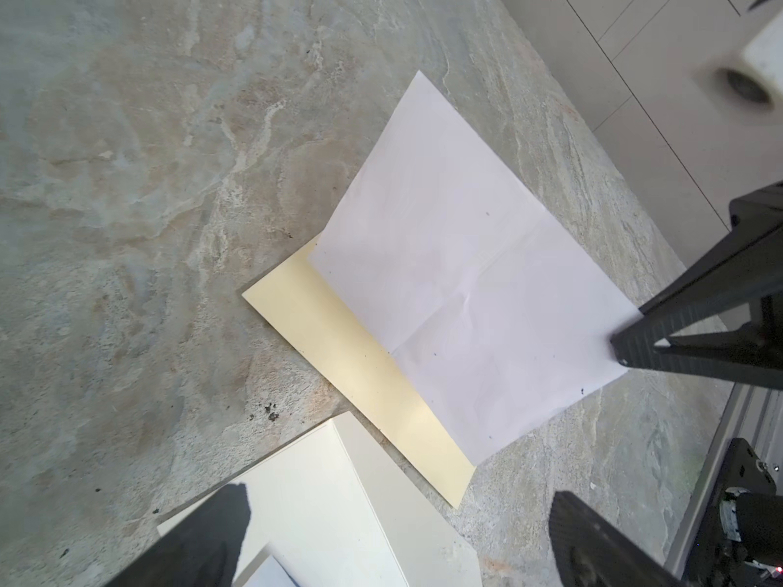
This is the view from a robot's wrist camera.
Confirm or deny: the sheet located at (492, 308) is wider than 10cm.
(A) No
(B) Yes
B
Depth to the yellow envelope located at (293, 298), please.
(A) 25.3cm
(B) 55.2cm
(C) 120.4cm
A
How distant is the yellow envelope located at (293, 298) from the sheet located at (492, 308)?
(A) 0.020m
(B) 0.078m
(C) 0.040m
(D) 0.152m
D
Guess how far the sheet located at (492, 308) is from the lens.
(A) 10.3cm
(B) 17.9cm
B
